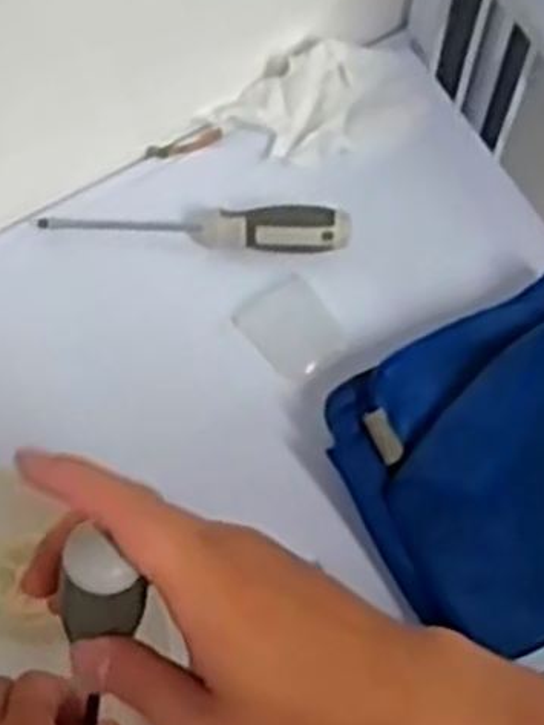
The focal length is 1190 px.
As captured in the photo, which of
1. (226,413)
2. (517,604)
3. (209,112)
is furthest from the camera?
(209,112)

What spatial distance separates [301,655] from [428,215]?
416 millimetres

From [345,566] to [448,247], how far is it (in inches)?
8.38

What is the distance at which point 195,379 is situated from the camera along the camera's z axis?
0.71 meters

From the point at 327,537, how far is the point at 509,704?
254 millimetres

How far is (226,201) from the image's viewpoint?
0.76 m

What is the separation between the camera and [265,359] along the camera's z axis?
71.4cm

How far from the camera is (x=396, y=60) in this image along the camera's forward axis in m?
0.79

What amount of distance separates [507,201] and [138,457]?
0.928ft

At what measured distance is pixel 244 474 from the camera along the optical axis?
0.69 m

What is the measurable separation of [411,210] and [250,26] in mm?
147

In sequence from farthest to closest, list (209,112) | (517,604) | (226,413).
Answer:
(209,112)
(226,413)
(517,604)

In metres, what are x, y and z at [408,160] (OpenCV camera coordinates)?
(0.083, -0.123, 0.764)

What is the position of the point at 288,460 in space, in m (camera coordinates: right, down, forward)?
(0.010, 0.057, 0.688)

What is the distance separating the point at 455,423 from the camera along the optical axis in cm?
65.6

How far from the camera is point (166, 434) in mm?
705

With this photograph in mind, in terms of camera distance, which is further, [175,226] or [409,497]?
[175,226]

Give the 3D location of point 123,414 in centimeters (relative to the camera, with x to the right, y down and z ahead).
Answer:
(-8.8, 3.1, 70.8)

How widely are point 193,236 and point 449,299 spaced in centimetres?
15.9

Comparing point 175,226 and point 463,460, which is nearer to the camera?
point 463,460

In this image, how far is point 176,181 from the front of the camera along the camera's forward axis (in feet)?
2.52

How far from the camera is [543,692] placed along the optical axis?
0.43 meters

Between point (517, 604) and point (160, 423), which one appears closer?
point (517, 604)
